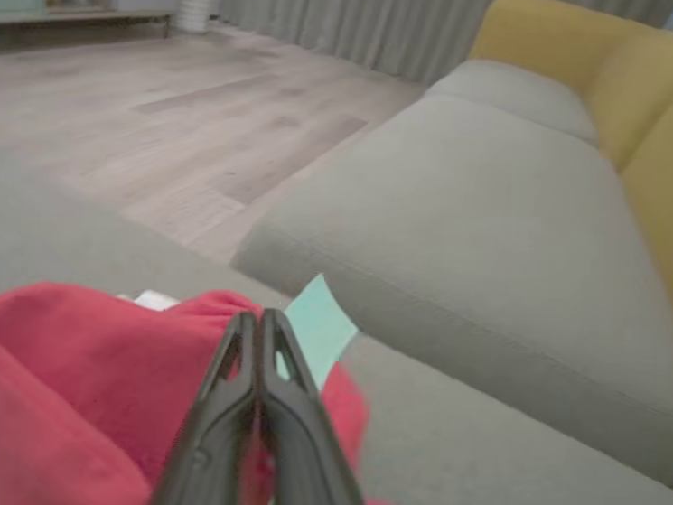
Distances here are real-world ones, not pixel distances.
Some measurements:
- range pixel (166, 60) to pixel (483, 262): 228 centimeters.
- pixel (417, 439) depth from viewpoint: 30 centimeters.
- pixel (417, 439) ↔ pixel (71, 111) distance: 167 centimeters.
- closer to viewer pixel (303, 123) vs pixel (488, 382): Pixel (488, 382).
